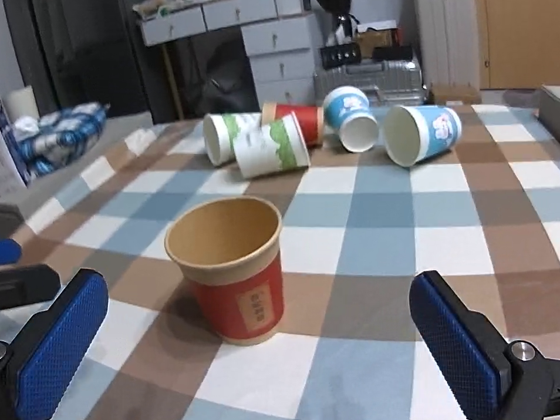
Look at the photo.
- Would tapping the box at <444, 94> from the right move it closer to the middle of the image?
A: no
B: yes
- B
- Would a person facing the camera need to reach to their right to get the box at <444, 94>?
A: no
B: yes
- A
